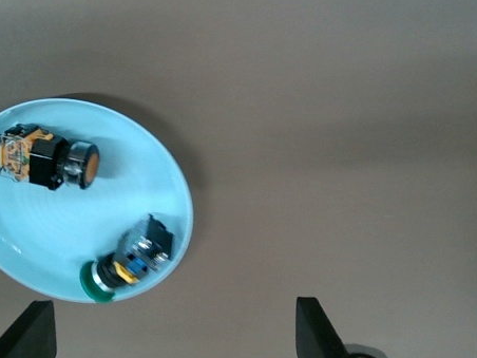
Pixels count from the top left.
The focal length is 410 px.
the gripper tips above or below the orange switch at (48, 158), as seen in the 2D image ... below
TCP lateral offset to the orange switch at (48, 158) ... 4.0 inches to the left
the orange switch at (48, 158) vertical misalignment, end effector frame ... 1.8 inches up
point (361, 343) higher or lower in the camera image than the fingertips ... lower
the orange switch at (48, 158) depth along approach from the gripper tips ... 5.1 inches
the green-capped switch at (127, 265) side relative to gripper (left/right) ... left
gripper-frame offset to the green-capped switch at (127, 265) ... 2.0 inches to the left, 1.6 inches down and 6.0 inches forward
